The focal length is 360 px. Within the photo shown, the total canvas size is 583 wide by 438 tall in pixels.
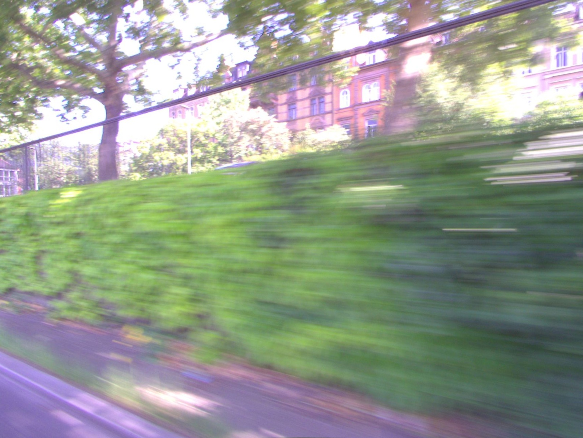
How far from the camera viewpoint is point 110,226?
188 inches

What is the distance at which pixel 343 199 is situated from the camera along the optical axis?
2792 mm

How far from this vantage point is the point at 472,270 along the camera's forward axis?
2240 mm

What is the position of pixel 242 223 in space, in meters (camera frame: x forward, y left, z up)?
(3.46, 0.47, -0.05)

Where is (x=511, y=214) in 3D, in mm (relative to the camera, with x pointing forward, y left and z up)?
(2020, -1262, 24)

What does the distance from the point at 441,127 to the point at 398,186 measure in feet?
1.60

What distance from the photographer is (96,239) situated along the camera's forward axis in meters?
4.87

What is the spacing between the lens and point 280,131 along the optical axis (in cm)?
356

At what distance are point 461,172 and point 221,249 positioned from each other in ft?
7.32

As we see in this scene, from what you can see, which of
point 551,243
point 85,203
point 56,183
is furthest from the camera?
point 56,183

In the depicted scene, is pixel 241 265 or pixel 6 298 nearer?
pixel 241 265

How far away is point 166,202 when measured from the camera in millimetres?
4060

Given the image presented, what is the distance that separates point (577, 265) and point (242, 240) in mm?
2534

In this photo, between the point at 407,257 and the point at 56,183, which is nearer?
the point at 407,257

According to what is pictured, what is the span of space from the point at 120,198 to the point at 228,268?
6.27ft

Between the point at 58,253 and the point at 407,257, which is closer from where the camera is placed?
the point at 407,257

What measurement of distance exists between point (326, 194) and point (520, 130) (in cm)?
143

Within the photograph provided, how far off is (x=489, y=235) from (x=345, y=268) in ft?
3.45

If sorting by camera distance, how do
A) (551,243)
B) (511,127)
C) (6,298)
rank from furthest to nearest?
(6,298), (511,127), (551,243)

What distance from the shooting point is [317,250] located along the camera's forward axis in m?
2.83

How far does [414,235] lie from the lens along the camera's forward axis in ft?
7.66

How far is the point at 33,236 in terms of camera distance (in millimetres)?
6183

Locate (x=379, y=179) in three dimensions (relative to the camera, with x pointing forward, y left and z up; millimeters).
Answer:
(2678, -667, 287)
